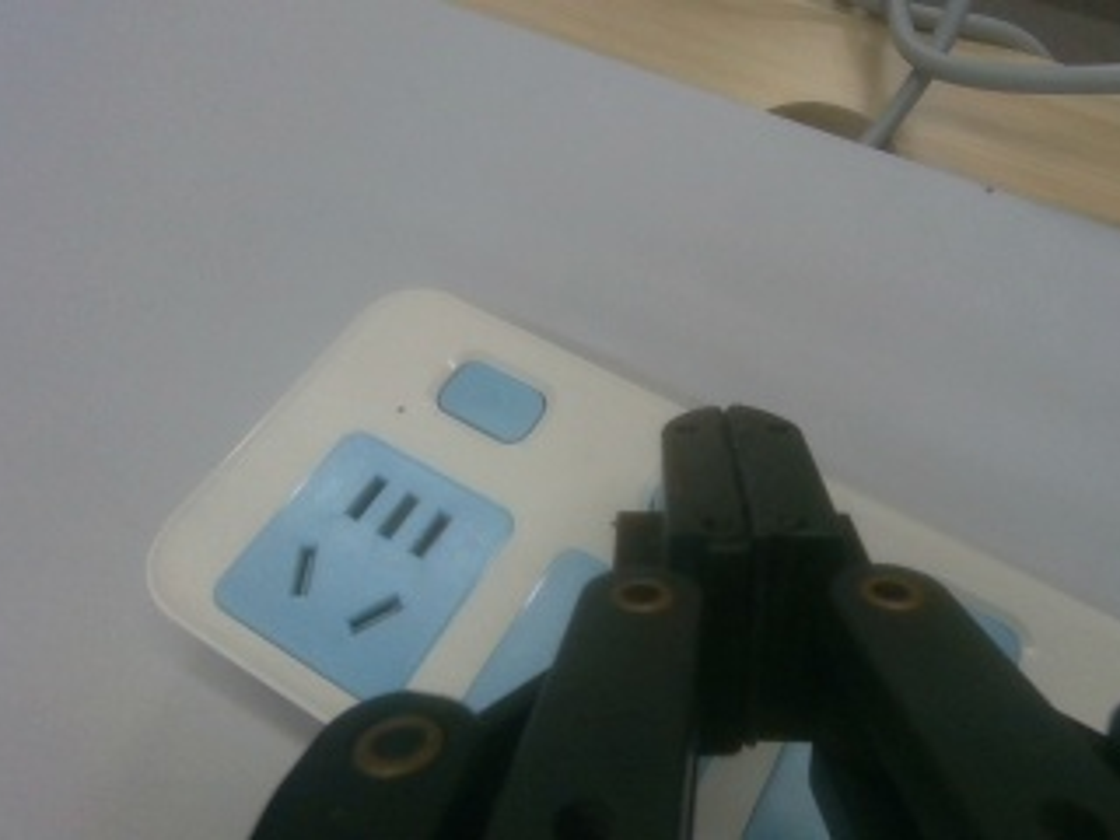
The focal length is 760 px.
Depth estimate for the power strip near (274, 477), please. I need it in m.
About 0.123 meters from the camera.

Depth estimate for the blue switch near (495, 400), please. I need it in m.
About 0.132 meters from the camera.

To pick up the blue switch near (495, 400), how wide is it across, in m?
Around 0.011 meters, I'd say.

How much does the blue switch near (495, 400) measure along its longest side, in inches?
I'd say 0.7 inches.

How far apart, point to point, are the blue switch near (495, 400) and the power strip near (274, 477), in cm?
3.8 centimeters or so.

